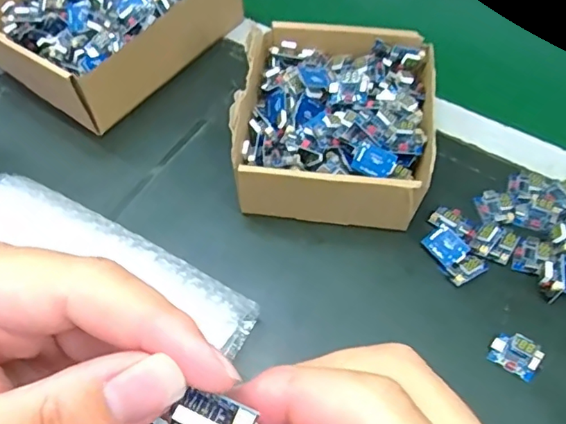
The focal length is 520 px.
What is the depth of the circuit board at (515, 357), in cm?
34.6
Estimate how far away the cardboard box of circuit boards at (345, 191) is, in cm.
43.2
